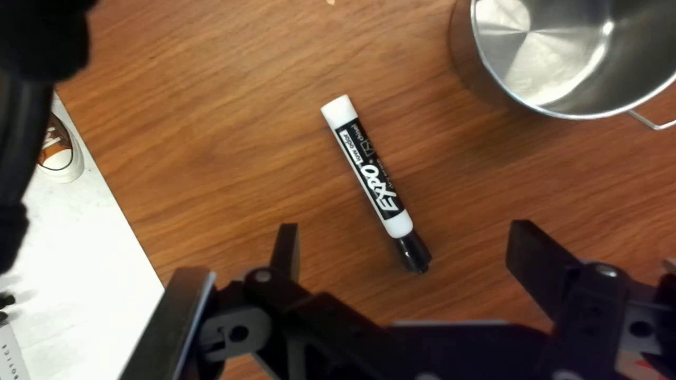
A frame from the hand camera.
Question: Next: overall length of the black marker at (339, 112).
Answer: around 12.0 cm

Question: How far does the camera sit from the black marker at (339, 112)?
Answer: around 22.7 cm

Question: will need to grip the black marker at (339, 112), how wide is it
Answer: around 1.6 cm

